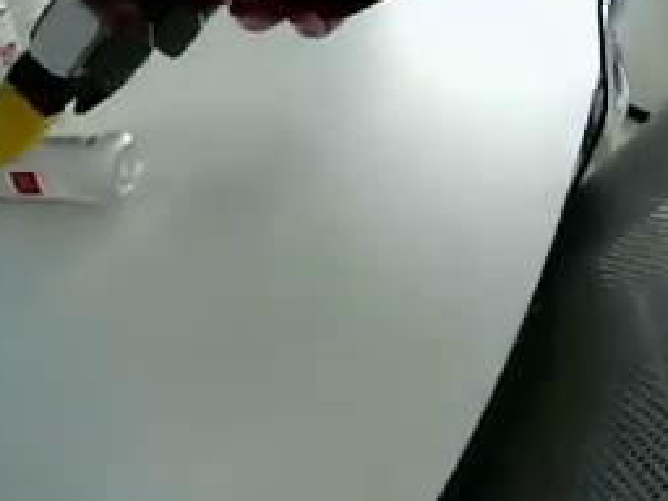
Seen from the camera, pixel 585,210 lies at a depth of 10.3 inches.
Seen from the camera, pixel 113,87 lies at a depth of 8.7 inches.
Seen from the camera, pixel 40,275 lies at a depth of 8.4 inches.
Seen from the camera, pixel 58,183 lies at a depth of 9.4 inches.
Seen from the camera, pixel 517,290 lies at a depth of 8.5 inches.
